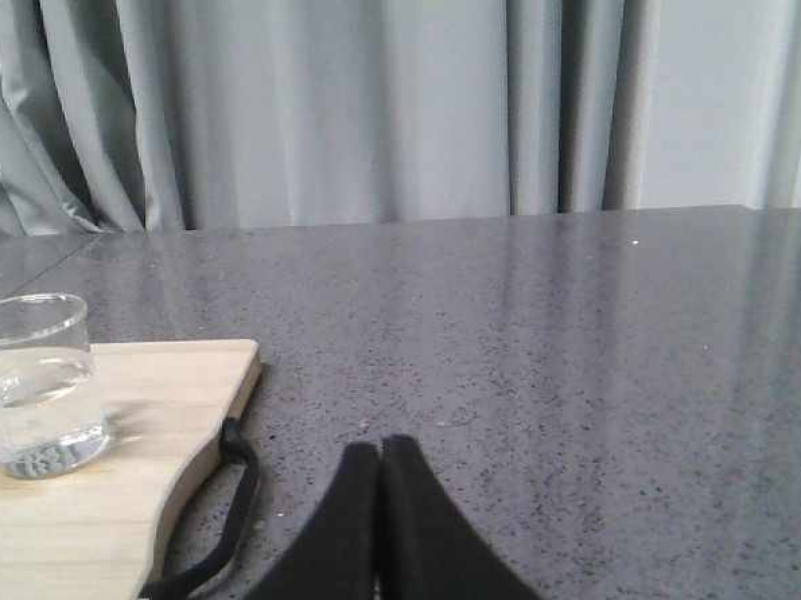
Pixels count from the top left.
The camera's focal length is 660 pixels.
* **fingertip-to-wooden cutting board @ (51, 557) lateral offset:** left 109 mm
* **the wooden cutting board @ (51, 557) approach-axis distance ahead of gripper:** 79 mm
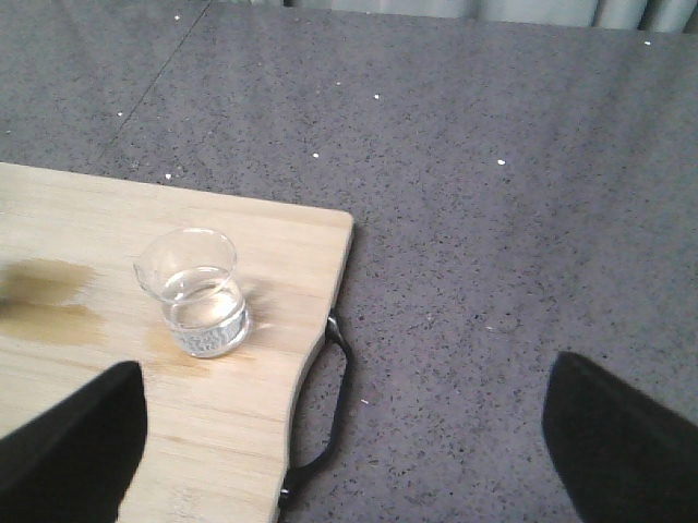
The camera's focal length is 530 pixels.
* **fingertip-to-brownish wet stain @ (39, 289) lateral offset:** left 194 mm
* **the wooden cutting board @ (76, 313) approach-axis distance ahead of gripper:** 195 mm
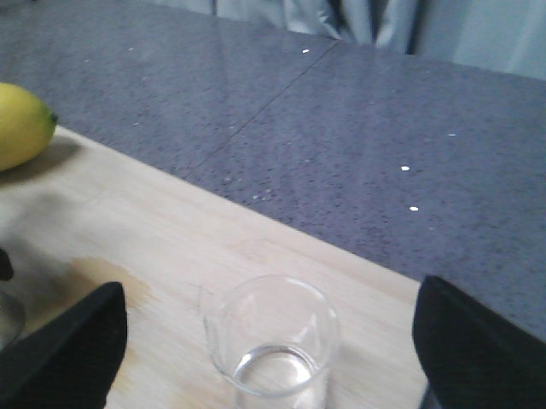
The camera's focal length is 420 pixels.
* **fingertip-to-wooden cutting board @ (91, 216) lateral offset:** left 126 mm
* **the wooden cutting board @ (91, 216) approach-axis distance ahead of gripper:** 170 mm
